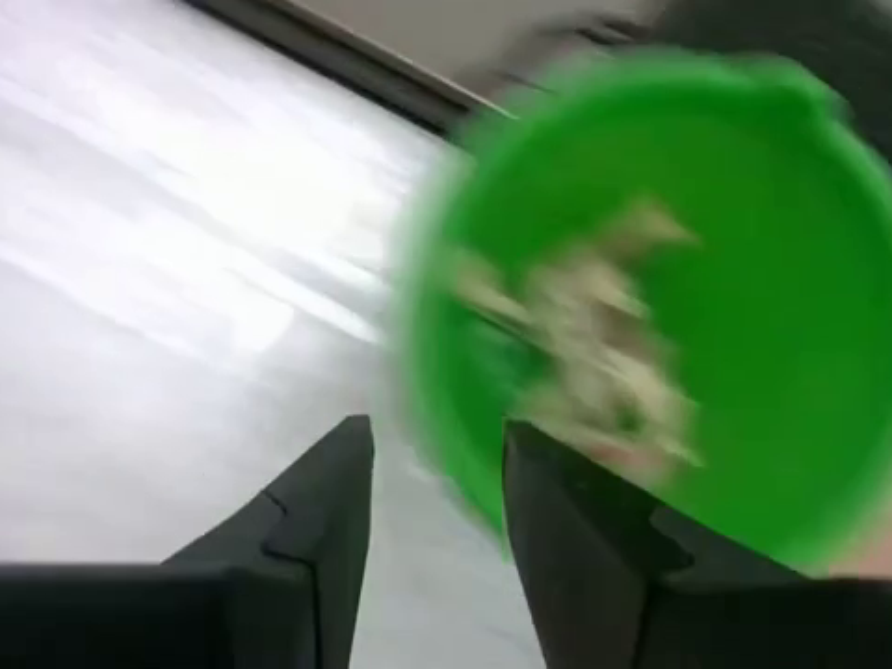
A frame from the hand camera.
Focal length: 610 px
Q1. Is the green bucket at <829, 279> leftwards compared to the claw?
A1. no

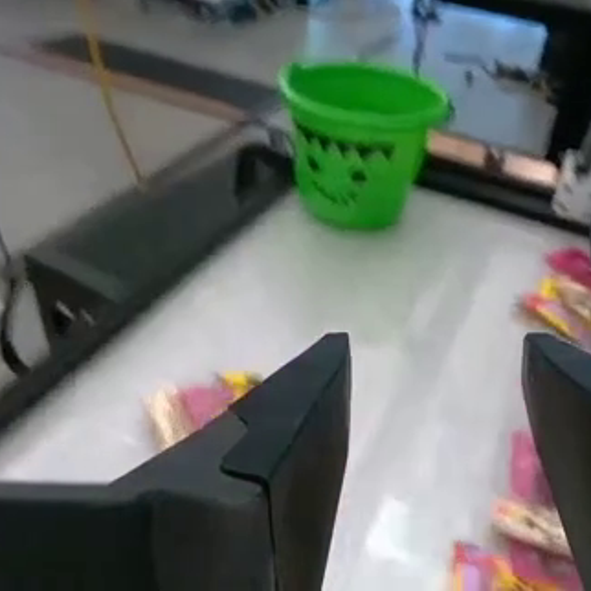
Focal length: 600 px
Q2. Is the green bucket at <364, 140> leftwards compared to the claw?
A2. yes

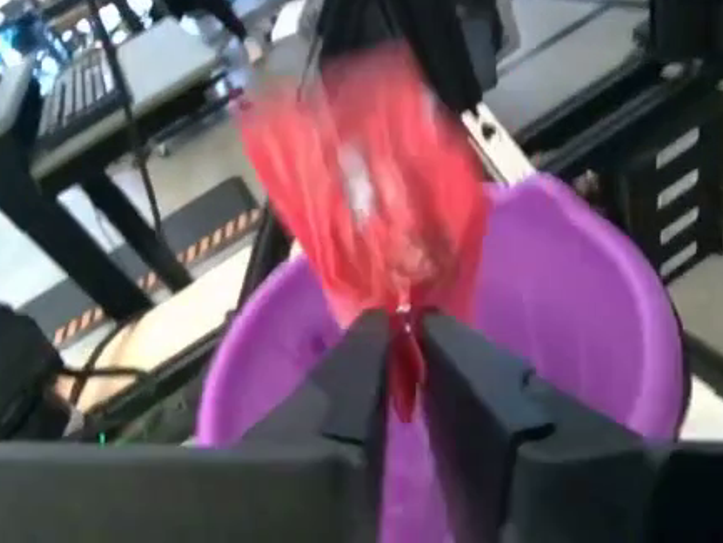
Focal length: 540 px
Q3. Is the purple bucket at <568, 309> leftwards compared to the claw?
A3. no

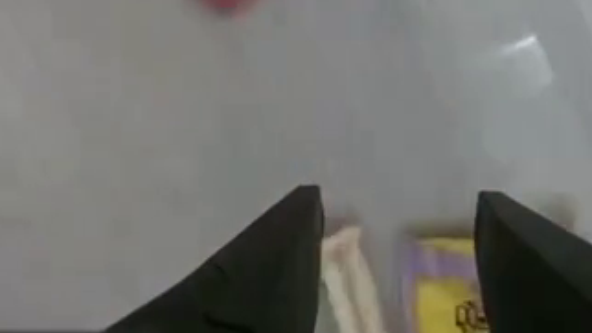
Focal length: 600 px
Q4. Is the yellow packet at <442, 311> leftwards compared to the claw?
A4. no

